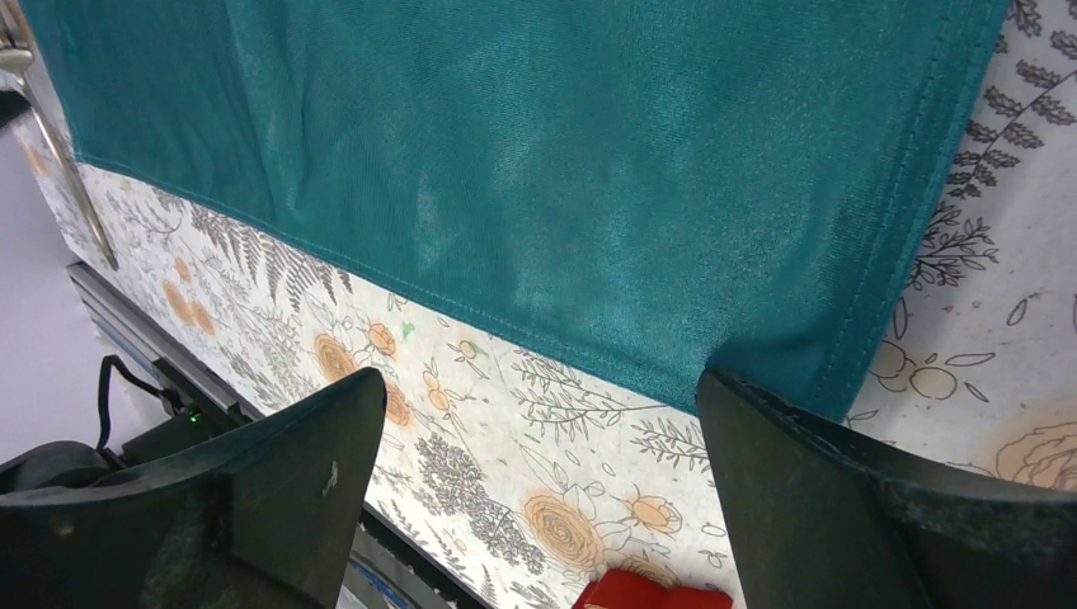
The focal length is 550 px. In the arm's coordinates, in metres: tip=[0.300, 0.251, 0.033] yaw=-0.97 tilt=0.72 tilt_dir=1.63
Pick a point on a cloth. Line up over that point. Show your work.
Cloth: pixel (573, 165)
Going straight down, the gripper lands at: (595, 333)
Error right in the picture ≈ -0.009 m
Error up in the picture ≈ 0.050 m
Picture right, in the arm's axes = (cos(yaw), sin(yaw)) = (cos(-0.97), sin(-0.97)) = (0.565, -0.825)
Picture up, in the arm's axes = (-sin(yaw), cos(yaw)) = (0.825, 0.565)
Move = error right × picture right + error up × picture up = -0.009 × (0.565, -0.825) + 0.050 × (0.825, 0.565) = (0.036, 0.036) m
New position = tip + move = (0.300, 0.251) + (0.036, 0.036) = (0.336, 0.287) m
Distance to move = √(0.036² + 0.036²) = 0.051 m
Already lined up (within 0.02 m)? 0.051 ≥ 0.02, so no
